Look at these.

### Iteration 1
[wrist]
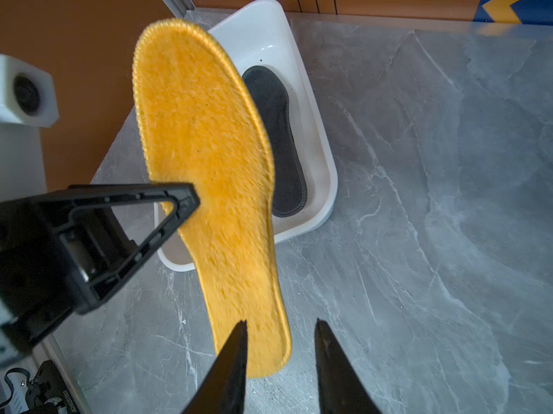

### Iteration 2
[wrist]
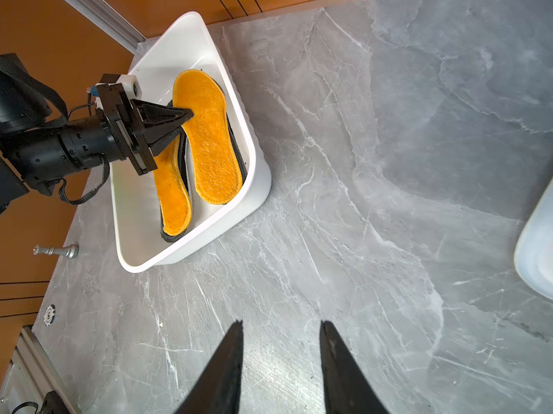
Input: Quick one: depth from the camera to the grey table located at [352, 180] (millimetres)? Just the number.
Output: 273
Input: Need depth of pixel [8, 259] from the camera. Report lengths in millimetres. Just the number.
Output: 526
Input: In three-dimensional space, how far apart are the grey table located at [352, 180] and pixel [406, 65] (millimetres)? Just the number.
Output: 142
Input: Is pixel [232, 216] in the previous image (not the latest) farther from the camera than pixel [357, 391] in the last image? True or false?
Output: True.
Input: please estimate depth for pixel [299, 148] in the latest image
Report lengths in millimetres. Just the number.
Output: 315
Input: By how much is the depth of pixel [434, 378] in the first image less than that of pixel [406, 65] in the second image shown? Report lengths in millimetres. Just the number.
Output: 43
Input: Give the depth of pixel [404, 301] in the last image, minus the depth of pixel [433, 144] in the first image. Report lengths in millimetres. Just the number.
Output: -53
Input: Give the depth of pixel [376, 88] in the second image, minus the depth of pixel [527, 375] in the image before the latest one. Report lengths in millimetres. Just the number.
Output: 78
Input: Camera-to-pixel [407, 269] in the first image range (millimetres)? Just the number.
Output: 258
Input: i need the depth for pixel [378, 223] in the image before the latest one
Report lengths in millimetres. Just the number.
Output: 281
